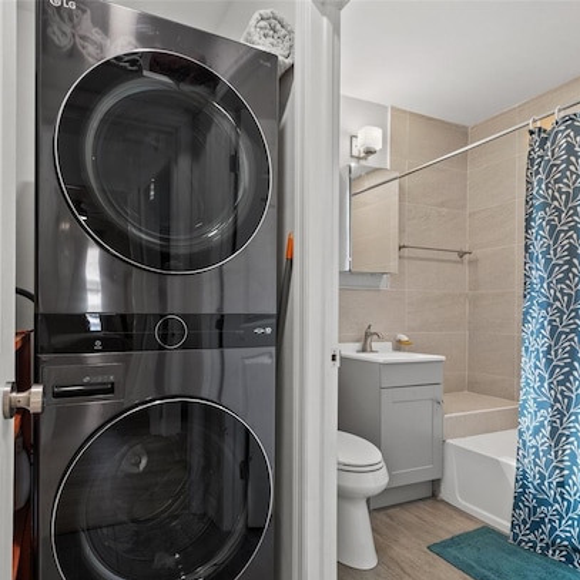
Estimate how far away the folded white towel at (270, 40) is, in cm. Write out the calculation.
Edge pixels: (247, 24), (292, 64)
Actual size ≈ 20.4 cm
Size in the image = √((292 - 247)² + (64 - 24)²) = 60 px
Focal length ≈ 410 px
Distance from the camera = focal length · actual size / size in the image = 410 · 20.4 / 60 = 139.4 cm
